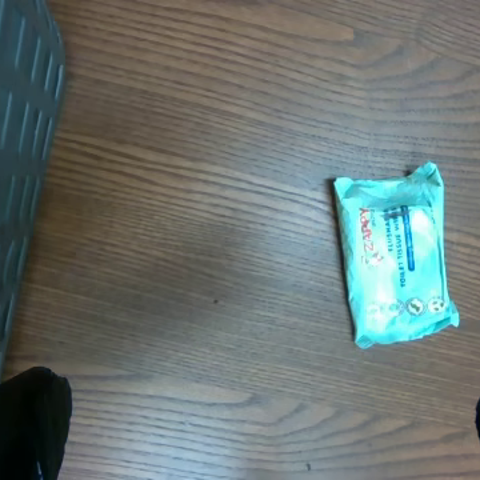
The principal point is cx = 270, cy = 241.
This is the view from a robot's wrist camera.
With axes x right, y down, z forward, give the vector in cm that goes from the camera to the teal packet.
(8.9, 1.3, 30.9)

